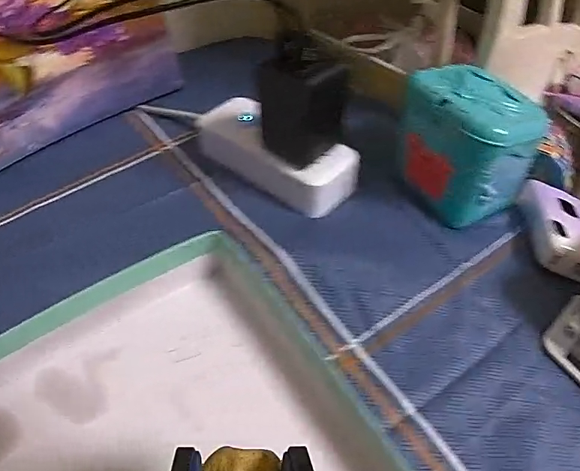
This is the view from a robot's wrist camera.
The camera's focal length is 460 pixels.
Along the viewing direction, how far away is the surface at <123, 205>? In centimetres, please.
31.0
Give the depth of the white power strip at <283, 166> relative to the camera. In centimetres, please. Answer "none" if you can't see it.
29.7
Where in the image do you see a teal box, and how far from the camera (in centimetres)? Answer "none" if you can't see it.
<464, 151>, 26.0 cm
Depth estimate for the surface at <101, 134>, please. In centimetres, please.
37.7
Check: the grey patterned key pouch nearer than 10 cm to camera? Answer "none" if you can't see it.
none
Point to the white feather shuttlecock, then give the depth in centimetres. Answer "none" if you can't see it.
none
